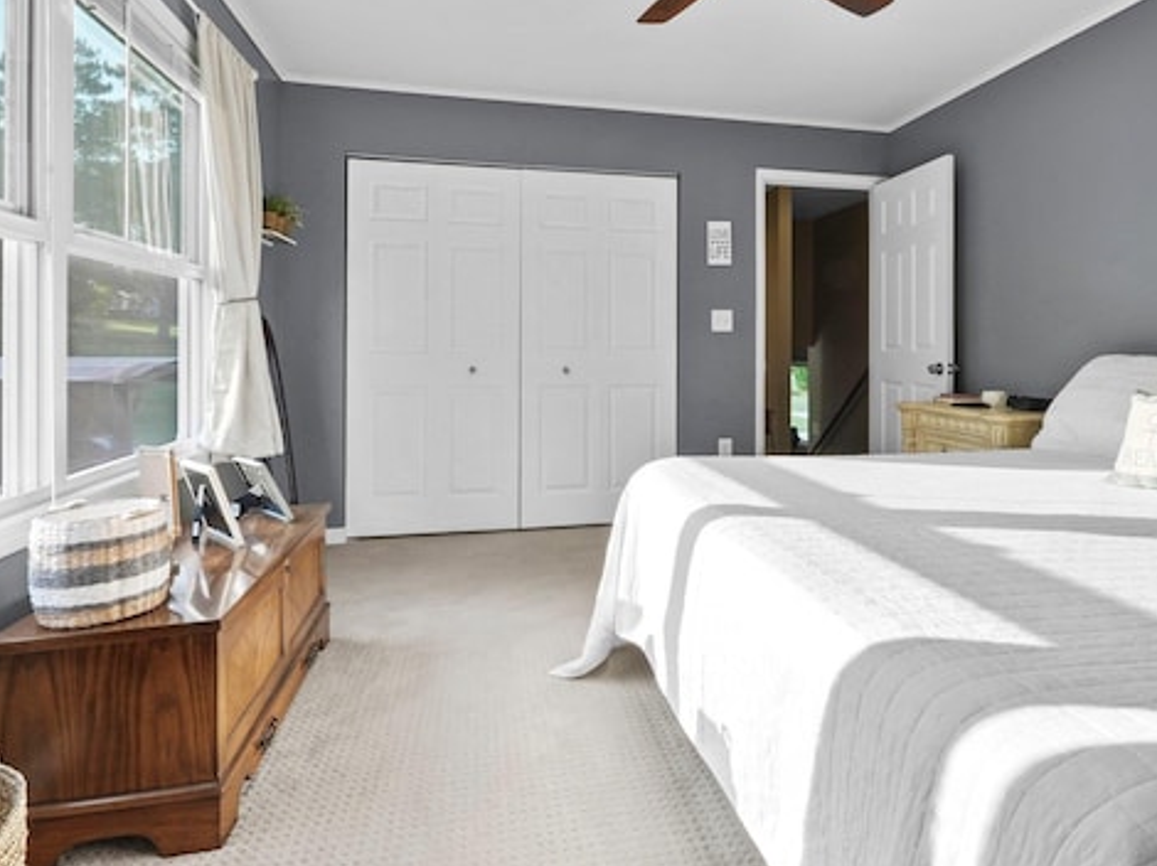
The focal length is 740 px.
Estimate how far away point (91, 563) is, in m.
1.546
